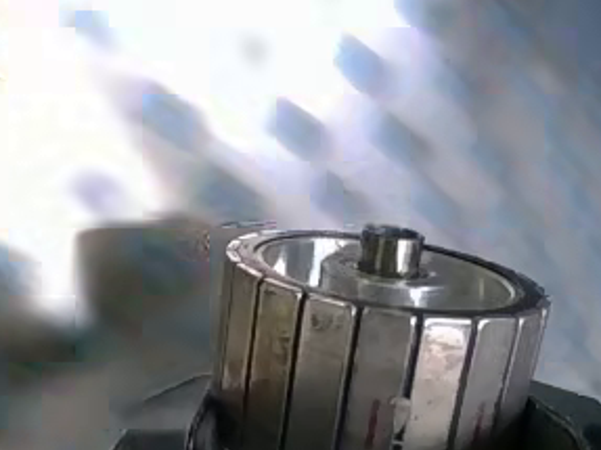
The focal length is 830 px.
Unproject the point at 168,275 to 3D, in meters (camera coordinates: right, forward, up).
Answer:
(-0.019, 0.118, -0.007)

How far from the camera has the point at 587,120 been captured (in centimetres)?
16.2

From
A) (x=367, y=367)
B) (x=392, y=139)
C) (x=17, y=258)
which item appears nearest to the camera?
(x=367, y=367)

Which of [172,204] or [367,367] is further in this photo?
[172,204]

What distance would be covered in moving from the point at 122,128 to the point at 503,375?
0.06 meters

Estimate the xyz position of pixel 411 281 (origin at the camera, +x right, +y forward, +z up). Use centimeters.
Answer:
(1.2, 8.9, -0.6)

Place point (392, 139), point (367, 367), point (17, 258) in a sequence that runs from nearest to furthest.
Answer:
1. point (367, 367)
2. point (17, 258)
3. point (392, 139)

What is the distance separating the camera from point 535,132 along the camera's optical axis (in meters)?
0.15

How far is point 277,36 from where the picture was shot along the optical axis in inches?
4.90

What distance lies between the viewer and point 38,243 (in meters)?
0.11

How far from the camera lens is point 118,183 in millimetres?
112

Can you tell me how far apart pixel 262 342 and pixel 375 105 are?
0.06m

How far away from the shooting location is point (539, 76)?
0.504ft

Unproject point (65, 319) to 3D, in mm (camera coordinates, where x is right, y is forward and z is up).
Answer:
(-32, 109, -13)

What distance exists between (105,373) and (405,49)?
0.07 m

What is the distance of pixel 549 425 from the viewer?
3.26 inches

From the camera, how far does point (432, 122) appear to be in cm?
14.2

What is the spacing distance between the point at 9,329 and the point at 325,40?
0.06 metres

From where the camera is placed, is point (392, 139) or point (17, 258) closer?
point (17, 258)

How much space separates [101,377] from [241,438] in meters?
0.03

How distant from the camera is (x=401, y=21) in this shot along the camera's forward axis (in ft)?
0.45

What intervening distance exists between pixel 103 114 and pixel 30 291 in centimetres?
2.5
